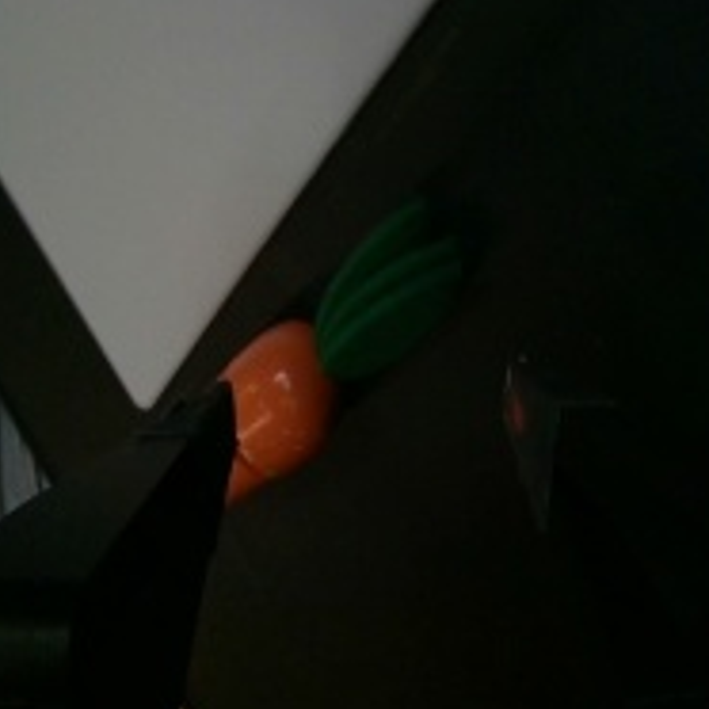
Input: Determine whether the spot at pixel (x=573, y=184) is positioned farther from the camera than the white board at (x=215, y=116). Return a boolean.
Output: False
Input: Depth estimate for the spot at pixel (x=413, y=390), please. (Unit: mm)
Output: 203 mm.
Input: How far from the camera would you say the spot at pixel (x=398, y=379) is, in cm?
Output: 20.5 cm.
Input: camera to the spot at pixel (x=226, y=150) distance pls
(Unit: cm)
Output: 21.1 cm.
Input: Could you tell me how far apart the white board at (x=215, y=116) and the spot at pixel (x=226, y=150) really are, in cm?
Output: 1.0 cm.
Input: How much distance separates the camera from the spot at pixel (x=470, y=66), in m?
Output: 0.166 m.
